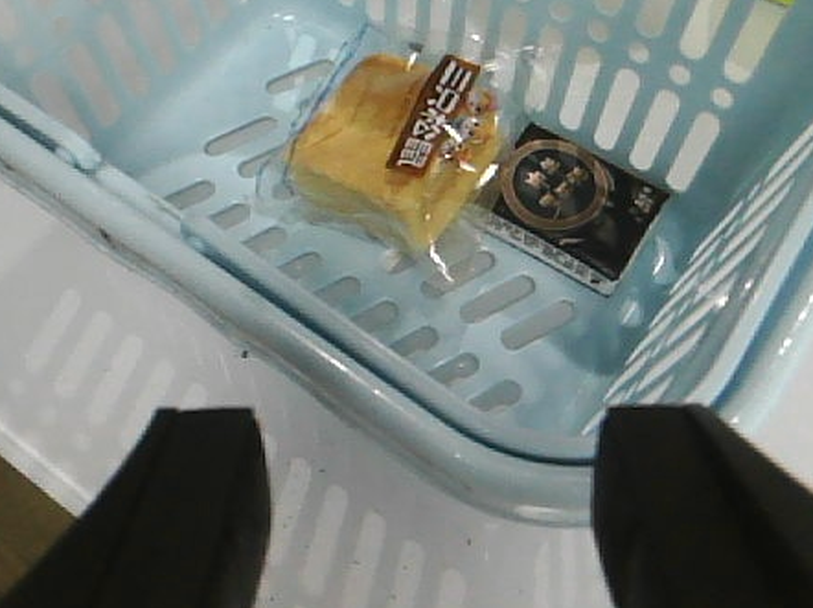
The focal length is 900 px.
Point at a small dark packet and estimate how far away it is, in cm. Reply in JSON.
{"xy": [572, 210], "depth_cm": 40.7}
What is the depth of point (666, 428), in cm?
10.7
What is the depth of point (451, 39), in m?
0.437
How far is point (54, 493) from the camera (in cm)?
37.9
